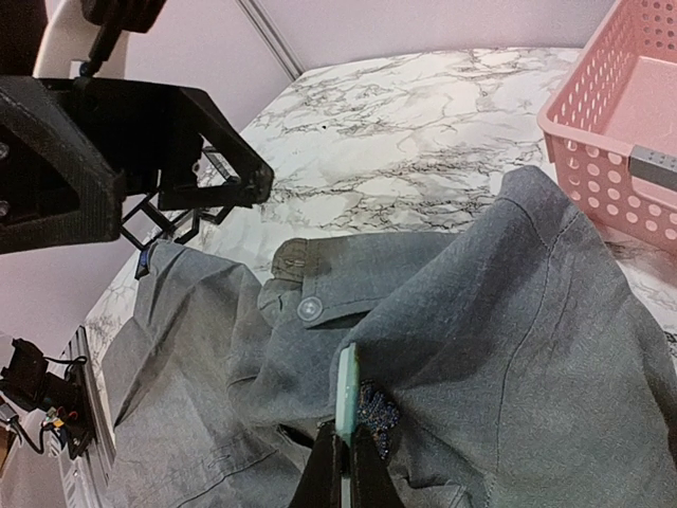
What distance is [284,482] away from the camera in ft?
0.210

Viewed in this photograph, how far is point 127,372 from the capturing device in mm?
290

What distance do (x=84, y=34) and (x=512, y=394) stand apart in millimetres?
262

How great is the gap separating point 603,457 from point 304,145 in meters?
0.486

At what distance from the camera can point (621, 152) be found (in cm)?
14.1

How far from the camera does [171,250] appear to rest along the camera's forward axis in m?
0.324

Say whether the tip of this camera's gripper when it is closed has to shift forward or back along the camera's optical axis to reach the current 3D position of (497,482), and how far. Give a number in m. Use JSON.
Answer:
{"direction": "forward", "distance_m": 0.041}

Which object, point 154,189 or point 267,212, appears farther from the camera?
point 267,212

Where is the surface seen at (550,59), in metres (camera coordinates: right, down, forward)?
(0.259, -0.237, 0.348)

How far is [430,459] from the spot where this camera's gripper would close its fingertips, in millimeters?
82

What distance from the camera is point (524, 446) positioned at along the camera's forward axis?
0.134 metres

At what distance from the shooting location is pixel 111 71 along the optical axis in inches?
5.42

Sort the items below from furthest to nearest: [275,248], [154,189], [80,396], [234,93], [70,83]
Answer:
[234,93] → [80,396] → [275,248] → [154,189] → [70,83]

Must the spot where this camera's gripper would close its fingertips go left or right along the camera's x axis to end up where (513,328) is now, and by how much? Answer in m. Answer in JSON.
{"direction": "right", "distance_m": 0.080}

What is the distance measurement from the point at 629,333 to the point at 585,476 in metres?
0.071

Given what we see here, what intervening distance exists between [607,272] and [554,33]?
1.277ft

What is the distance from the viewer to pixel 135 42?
521mm

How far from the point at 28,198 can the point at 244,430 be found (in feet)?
0.672

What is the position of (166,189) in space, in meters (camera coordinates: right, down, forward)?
(-0.091, -0.033, 0.174)

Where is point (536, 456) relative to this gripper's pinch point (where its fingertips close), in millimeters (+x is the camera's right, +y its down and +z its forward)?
(89, 41, 37)

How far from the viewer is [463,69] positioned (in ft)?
1.392

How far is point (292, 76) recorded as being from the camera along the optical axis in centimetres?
76.7

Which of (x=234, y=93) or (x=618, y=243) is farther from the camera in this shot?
(x=234, y=93)

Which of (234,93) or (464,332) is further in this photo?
(234,93)

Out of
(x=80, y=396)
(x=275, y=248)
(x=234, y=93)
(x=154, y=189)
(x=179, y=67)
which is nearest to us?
(x=154, y=189)

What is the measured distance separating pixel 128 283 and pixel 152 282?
29.0 cm

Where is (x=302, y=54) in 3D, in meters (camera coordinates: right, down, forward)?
(-0.083, -0.434, 0.710)
